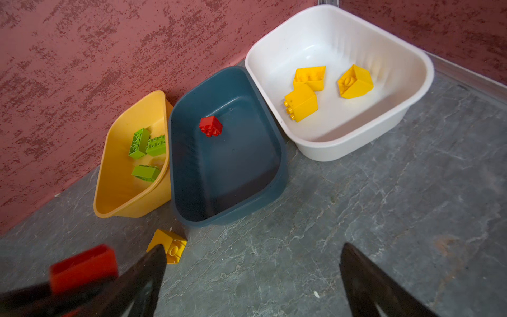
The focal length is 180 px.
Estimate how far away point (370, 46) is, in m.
0.245
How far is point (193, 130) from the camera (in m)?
0.367
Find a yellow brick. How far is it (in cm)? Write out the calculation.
Position in the image: (300, 102)
Opposite edges: (286, 111), (314, 93)
Size in pixels = √((314 - 286)² + (111 - 93)²) = 33 px
Real size ≈ 4.7 cm
Depth = focal length · real size / size in pixels = 180 · 4.7 / 33 = 25.6 cm
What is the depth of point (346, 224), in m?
0.205
